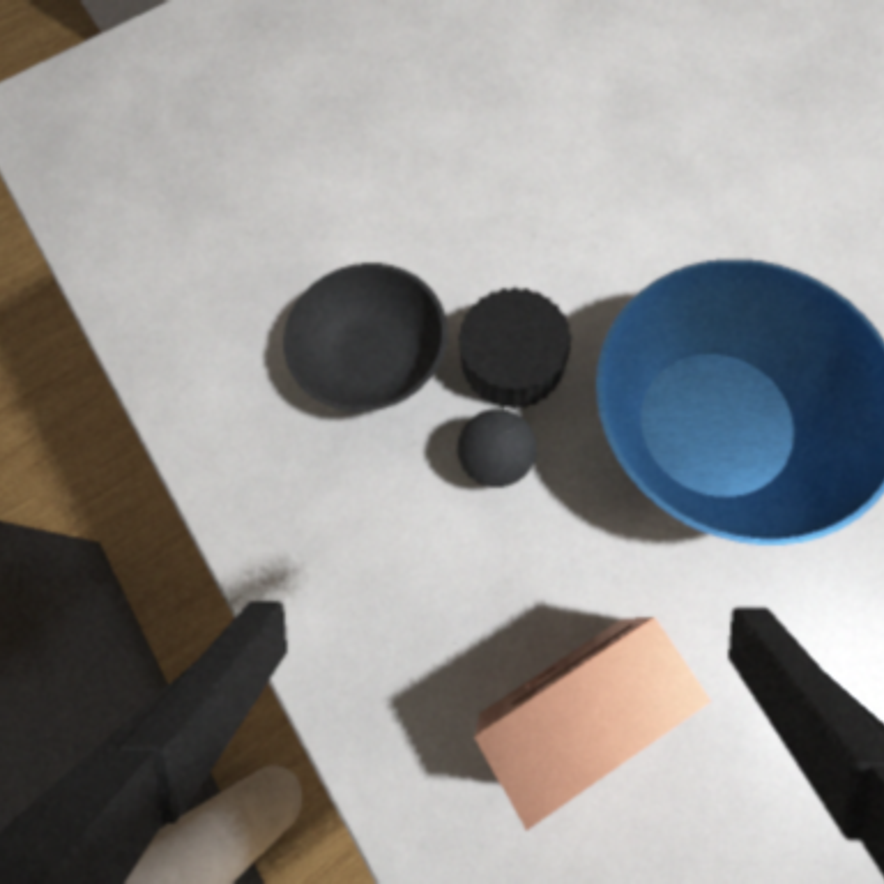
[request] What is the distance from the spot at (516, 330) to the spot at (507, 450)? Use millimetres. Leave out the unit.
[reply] 66
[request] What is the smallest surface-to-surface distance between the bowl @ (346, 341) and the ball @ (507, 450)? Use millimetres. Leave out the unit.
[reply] 28
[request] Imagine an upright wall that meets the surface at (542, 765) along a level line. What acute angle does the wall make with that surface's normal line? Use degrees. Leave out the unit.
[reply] 0
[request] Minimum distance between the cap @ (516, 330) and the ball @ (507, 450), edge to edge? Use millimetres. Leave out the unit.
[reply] 9
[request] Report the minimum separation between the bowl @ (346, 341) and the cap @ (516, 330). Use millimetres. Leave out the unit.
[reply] 5
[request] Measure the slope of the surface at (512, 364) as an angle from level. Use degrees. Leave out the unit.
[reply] 0
